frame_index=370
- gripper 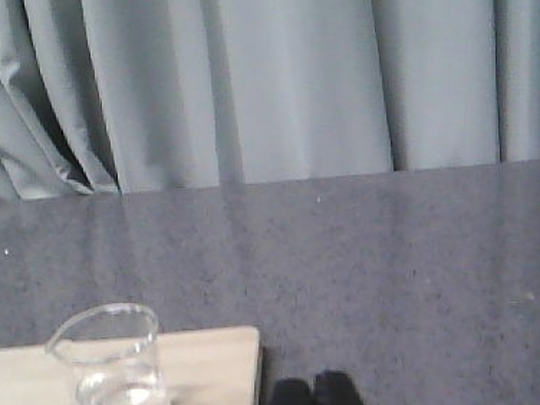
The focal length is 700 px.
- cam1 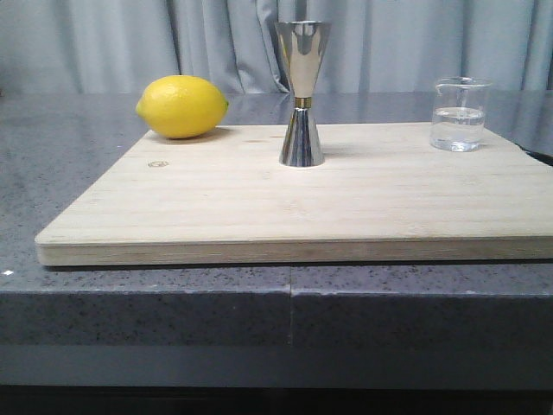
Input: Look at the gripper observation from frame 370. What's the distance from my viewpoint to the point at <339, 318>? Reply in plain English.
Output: Depth: 47.2 cm.
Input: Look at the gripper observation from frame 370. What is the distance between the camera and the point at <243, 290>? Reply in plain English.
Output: The point at <243, 290> sits about 52.8 cm away.
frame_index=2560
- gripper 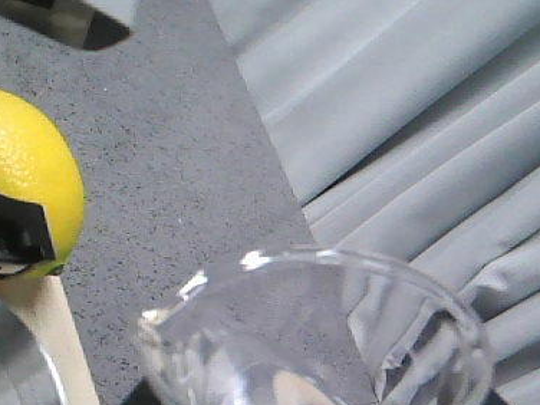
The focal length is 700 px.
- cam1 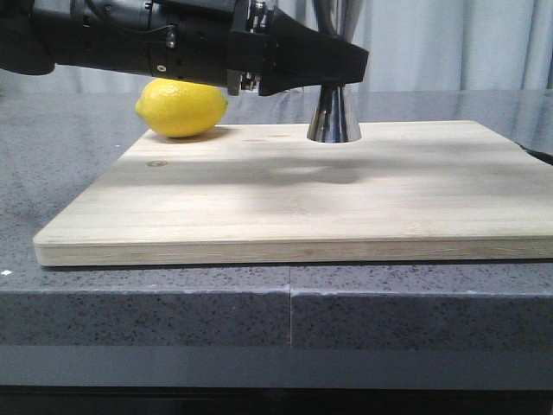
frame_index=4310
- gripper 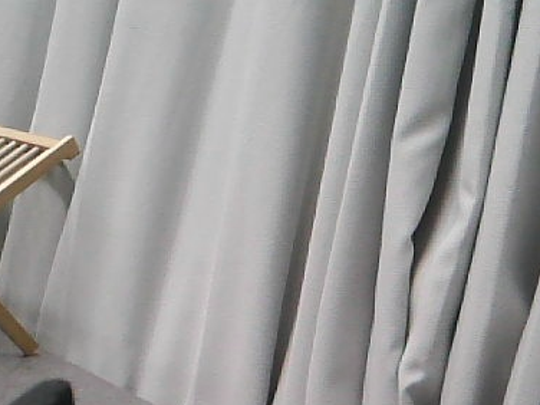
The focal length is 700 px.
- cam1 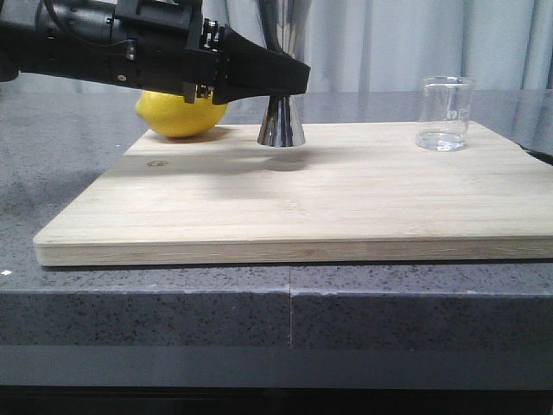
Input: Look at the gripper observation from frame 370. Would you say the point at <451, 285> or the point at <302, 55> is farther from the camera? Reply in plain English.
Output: I'd go with the point at <302, 55>.
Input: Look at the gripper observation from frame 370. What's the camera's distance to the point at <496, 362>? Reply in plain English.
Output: Looks like 40.3 cm.
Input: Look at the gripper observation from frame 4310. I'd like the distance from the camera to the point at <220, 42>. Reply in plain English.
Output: About 83.4 cm from the camera.
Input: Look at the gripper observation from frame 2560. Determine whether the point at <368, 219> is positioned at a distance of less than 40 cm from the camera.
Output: No.
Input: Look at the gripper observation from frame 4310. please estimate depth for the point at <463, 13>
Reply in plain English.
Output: Approximately 60.1 cm.
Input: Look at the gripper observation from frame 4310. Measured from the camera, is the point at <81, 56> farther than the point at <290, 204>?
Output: Yes.
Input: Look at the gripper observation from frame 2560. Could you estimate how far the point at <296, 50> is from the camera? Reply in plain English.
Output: The depth is 73.6 cm.
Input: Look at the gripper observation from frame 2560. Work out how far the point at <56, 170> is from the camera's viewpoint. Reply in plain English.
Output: Approximately 30.2 cm.
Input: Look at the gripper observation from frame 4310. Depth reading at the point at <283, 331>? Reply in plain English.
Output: It's about 72.9 cm away.
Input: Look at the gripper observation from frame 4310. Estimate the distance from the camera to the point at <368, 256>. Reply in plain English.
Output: About 64.5 cm.
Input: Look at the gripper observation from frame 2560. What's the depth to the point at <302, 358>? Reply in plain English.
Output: Roughly 13.4 cm from the viewpoint.
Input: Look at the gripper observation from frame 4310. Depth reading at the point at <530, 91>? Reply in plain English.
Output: Somewhere near 55.0 cm.
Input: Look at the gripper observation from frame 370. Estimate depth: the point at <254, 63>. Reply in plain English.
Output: 73.4 cm, roughly.
